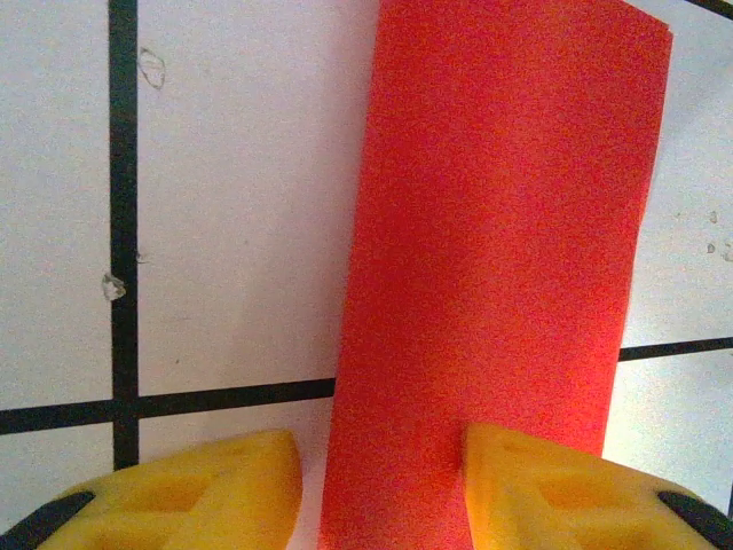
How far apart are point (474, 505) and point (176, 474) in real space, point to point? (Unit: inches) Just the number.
2.1
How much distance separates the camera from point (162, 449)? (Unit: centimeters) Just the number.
8.0
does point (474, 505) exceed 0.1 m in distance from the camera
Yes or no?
no
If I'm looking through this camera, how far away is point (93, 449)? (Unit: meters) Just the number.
0.075
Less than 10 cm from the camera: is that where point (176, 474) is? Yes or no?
yes
